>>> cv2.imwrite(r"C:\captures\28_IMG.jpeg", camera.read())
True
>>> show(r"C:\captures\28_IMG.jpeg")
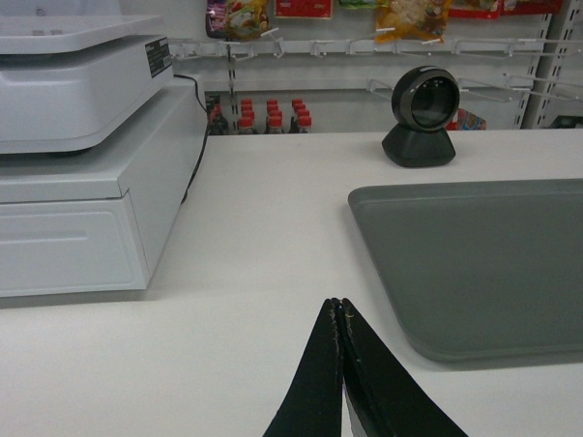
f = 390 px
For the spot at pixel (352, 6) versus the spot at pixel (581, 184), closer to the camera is the spot at pixel (581, 184).
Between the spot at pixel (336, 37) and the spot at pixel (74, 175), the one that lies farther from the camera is the spot at pixel (336, 37).
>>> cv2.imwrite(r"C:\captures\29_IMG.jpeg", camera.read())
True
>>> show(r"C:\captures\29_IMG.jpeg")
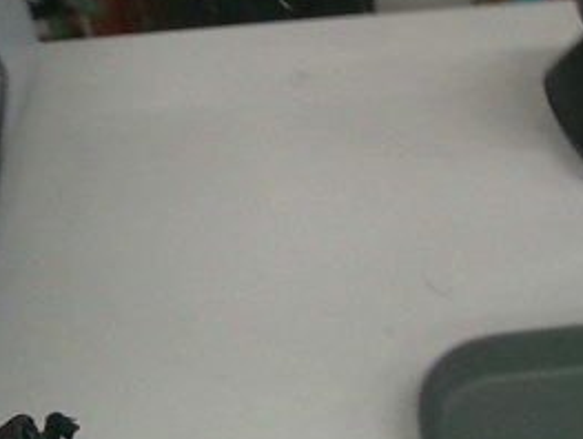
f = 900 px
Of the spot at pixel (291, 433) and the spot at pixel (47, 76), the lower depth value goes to the spot at pixel (291, 433).
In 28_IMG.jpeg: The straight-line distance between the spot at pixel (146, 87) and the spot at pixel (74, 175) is 15.1 centimetres.
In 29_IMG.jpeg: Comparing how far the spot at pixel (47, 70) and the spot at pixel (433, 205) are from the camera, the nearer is the spot at pixel (433, 205).
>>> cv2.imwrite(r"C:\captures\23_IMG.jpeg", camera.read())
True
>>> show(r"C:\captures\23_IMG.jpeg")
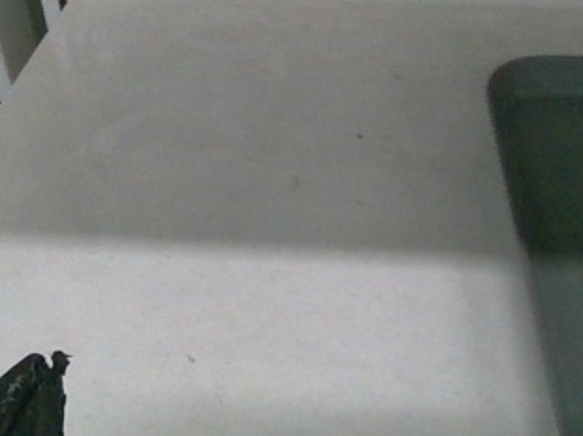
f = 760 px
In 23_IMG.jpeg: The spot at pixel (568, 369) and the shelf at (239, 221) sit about 13.7 centimetres from each other.
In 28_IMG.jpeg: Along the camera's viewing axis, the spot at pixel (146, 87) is 38.5 centimetres out.
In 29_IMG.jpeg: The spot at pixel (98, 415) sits 35.6 centimetres from the camera.
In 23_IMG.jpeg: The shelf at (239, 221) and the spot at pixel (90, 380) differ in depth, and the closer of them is the spot at pixel (90, 380).
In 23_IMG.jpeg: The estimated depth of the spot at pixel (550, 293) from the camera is 27.1 centimetres.
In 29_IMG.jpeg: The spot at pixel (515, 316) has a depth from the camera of 37.2 centimetres.
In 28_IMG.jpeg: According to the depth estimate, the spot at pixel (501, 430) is 22.0 centimetres from the camera.
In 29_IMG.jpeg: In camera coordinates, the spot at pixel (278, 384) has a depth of 35.8 centimetres.
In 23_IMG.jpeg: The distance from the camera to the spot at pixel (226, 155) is 34.3 centimetres.
